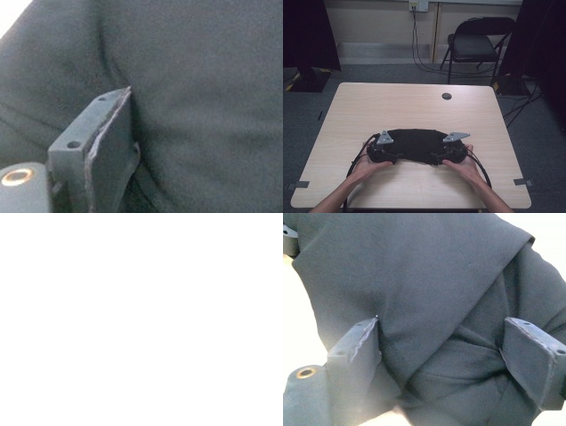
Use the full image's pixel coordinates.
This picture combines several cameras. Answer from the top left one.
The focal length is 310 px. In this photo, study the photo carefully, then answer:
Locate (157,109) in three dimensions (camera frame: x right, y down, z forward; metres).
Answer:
(0.006, 0.001, 0.105)

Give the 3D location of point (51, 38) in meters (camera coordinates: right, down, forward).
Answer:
(-0.031, -0.025, 0.118)

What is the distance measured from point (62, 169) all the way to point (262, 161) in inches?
2.11

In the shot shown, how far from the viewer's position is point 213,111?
0.094 meters

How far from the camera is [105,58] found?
12.1 centimetres

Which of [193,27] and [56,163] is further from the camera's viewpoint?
[193,27]

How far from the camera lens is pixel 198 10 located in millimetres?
103

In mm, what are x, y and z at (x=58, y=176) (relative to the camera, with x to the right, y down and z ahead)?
(-18, 15, 74)

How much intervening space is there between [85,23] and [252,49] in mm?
61

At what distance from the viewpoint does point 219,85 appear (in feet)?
0.310

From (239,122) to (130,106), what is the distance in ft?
0.122

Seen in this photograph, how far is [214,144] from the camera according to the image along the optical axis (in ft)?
0.301

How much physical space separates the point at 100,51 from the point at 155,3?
0.027m

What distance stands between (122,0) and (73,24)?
0.77 inches

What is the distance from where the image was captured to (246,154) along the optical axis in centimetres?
8.9

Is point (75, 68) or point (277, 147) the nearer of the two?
point (277, 147)

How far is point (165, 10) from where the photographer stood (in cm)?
10.9

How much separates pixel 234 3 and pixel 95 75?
5.7 cm

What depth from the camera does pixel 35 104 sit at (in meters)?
0.121

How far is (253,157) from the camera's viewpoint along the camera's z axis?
0.289 feet

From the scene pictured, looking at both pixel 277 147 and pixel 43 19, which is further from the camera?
pixel 43 19
